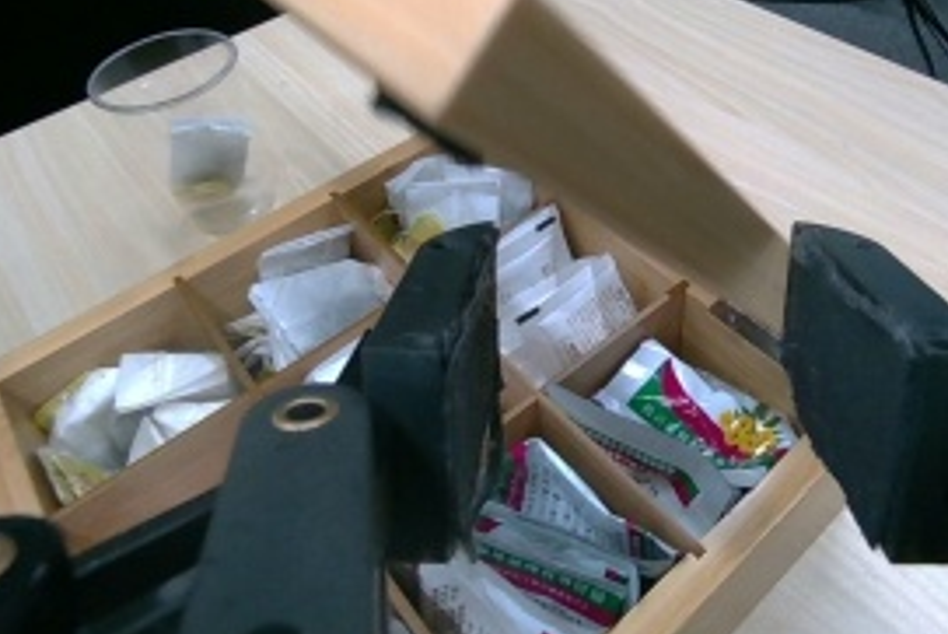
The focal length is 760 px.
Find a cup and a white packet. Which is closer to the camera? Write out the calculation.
Cup: pixel (162, 82), depth ≈ 38.3 cm
White packet: pixel (162, 376), depth ≈ 27.7 cm
Depths: 27.7 < 38.3
Closer: white packet
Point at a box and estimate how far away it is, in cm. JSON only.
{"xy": [173, 309], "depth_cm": 29.7}
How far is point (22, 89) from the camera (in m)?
0.84
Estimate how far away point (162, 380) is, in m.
0.28
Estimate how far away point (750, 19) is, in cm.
55.4
